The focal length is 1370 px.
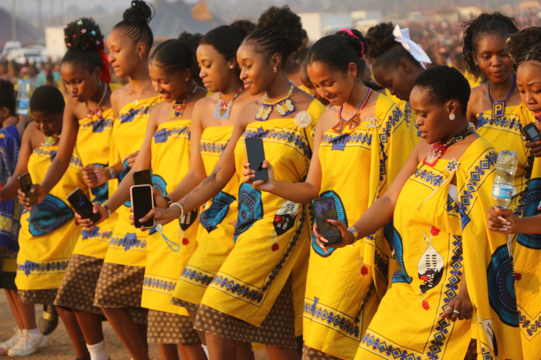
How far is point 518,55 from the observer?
726 cm

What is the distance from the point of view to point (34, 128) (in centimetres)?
1258

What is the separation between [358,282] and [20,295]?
5.02m

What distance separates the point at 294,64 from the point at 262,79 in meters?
3.20

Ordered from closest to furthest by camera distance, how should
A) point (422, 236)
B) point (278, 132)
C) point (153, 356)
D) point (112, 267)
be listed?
point (422, 236)
point (278, 132)
point (112, 267)
point (153, 356)

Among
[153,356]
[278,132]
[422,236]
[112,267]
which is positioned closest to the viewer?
[422,236]

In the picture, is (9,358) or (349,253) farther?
(9,358)

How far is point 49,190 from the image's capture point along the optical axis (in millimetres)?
11547

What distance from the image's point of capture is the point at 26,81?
2948 centimetres

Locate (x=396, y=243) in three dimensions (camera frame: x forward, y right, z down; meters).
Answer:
(7.04, 0.65, 0.33)

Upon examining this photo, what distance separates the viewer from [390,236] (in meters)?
7.55

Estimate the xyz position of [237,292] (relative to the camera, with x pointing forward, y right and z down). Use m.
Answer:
(8.20, -0.20, 0.68)

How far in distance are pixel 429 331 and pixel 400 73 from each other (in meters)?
3.62

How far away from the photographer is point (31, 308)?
511 inches

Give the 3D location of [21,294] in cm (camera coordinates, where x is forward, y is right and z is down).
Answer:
(1168, -212, 98)

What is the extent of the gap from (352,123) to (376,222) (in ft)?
2.99

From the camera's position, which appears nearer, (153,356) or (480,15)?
(480,15)

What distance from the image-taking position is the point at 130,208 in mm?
9680

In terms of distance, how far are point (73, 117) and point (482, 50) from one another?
4357 millimetres

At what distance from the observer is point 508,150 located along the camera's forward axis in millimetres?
7918

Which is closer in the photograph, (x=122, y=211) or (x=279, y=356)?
(x=279, y=356)

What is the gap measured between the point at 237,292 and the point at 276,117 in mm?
1182

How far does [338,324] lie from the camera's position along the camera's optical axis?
24.4ft
